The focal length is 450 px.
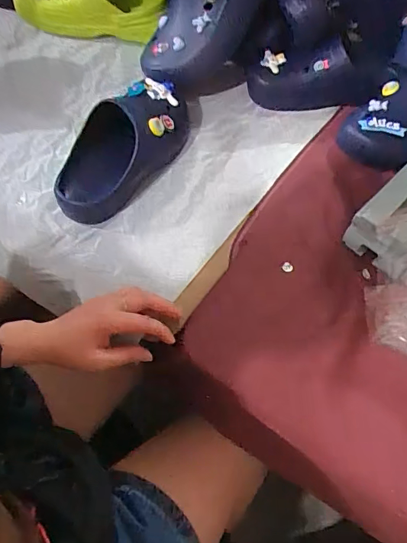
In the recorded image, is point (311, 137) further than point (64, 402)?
Yes

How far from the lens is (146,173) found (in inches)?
23.99

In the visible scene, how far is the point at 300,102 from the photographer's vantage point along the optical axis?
73.9cm

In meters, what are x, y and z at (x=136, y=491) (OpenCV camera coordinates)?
(-0.079, 0.260, 0.532)

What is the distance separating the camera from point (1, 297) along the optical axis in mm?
756

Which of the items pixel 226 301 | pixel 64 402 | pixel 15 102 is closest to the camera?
pixel 226 301

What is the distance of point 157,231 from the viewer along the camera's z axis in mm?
592

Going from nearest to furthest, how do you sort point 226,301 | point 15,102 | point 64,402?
1. point 226,301
2. point 64,402
3. point 15,102

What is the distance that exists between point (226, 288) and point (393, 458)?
25.6 centimetres

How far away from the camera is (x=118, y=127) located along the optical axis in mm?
582

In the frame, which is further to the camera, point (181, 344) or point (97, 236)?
point (97, 236)

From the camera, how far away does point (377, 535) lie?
56.0 centimetres

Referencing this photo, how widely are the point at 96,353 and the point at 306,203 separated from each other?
0.359 meters

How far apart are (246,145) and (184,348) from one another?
13.46 inches

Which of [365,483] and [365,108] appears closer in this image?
[365,483]

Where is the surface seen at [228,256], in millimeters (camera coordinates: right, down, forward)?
(32, -19, 586)

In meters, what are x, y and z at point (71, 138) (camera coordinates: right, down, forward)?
(-0.192, -0.193, 0.652)

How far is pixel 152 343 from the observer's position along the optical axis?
515 mm

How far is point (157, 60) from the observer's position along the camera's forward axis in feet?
2.289

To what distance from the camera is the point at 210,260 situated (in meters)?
0.576

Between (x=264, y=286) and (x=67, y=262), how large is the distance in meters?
0.253

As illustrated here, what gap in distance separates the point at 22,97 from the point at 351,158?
1.717 ft

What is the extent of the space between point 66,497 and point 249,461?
254mm
